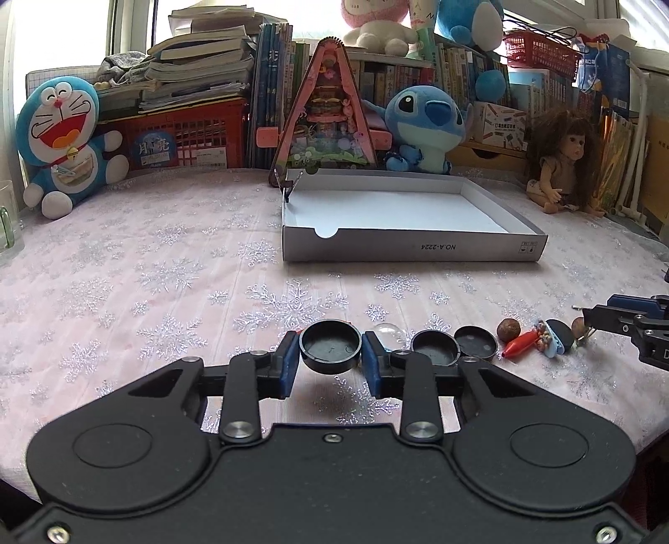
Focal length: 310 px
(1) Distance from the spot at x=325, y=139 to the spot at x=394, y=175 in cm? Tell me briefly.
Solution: Roughly 12.8 centimetres in a straight line.
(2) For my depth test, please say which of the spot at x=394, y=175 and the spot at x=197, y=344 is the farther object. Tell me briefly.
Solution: The spot at x=394, y=175, I'd say.
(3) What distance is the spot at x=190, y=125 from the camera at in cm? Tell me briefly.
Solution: Roughly 50.2 centimetres from the viewpoint.
